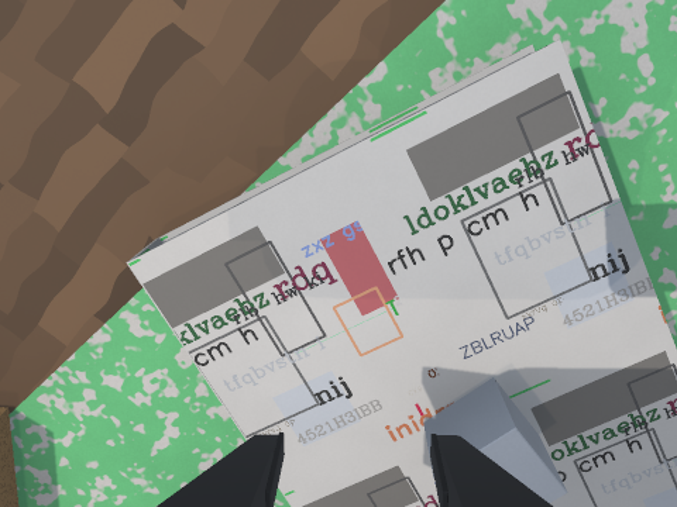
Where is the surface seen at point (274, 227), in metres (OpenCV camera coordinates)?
(-0.018, -0.007, 0.162)

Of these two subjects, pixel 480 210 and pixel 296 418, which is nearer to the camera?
pixel 480 210

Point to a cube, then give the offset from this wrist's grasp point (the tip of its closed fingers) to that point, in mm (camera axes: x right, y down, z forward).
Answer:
[499, 437], offset (40, 13, 43)

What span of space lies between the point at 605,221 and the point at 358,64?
0.285 ft

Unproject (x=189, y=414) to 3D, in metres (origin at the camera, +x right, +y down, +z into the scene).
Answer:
(-0.055, 0.060, 0.211)

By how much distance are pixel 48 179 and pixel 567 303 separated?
16.9cm

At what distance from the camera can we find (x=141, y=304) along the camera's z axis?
0.651 feet

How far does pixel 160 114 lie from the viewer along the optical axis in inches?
7.07

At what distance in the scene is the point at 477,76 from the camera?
0.17 m

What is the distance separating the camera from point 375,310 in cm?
16.8

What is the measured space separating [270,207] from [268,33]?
55 millimetres

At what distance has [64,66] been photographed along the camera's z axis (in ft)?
0.58

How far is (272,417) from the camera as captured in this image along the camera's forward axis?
7.12 inches

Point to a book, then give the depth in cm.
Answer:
(442,303), 16.7 cm

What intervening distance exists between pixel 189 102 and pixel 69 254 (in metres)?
0.07

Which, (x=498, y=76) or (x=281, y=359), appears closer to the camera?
(x=498, y=76)

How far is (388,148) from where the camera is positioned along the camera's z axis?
0.505 feet

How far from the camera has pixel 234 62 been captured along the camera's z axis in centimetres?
17.4
